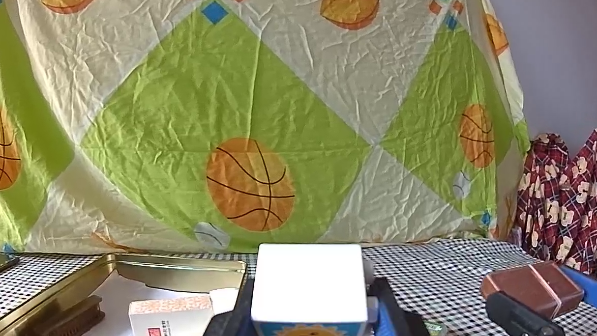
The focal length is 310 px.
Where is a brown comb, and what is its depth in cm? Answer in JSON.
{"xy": [63, 326], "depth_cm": 19.9}
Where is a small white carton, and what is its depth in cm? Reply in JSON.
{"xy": [170, 320], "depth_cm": 23.3}
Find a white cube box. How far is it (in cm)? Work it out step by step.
Position in the image: (309, 285)
Opposite edges: (252, 298), (367, 299)
Span in the image = sqrt((367 - 252)^2 + (299 - 298)^2) = 115 px
Physical span: about 3.8 cm
Depth = focal length * physical span / span in the image = 310 * 3.8 / 115 = 10.2 cm
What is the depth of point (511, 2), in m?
0.693
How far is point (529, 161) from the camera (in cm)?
79.3
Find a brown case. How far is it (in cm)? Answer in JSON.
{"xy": [533, 287], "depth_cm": 15.6}
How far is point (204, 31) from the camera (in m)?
0.453
